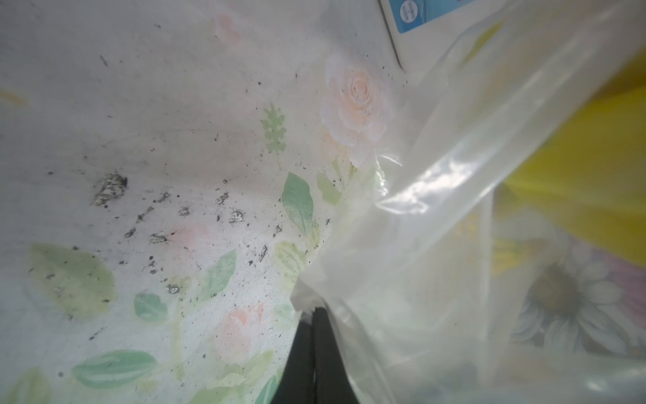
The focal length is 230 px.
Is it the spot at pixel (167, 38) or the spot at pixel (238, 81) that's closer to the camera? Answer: The spot at pixel (167, 38) is in front.
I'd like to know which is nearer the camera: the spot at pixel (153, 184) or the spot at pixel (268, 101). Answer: The spot at pixel (153, 184) is closest.
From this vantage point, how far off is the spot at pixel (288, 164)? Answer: Approximately 0.188 m.
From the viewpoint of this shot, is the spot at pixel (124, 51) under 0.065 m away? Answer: no
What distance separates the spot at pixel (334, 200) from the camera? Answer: 0.225 m or so.
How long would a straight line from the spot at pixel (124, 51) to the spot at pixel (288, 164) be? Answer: About 0.114 m, straight-line.
